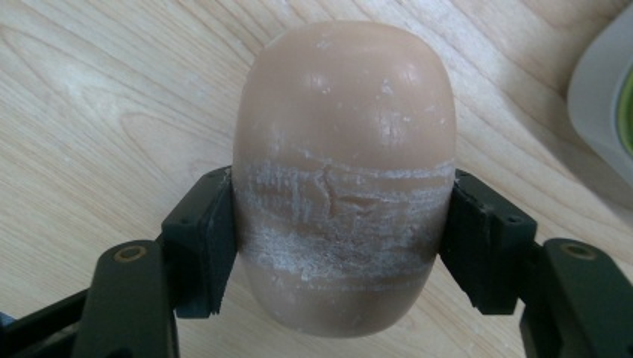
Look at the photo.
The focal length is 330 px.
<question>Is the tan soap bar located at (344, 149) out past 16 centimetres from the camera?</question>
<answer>no</answer>
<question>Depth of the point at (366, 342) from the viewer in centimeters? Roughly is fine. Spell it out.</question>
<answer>sixteen centimetres</answer>
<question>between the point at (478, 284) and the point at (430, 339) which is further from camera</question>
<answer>the point at (430, 339)</answer>
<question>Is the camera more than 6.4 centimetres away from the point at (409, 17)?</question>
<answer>yes</answer>
